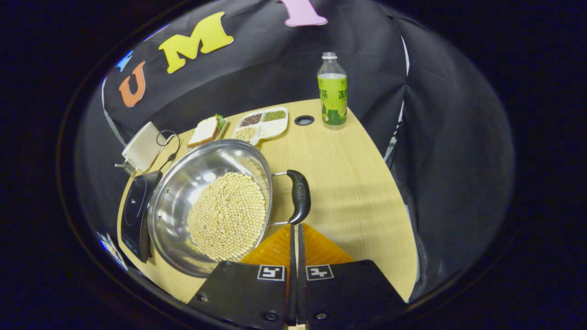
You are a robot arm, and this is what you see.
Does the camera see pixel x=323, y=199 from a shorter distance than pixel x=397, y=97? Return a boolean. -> True
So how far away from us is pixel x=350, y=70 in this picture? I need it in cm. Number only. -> 45.2
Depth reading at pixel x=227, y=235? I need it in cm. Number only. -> 20.2
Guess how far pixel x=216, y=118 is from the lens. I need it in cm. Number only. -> 44.5
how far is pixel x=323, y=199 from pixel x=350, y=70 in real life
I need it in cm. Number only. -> 59.2
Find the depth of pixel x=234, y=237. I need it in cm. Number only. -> 19.9
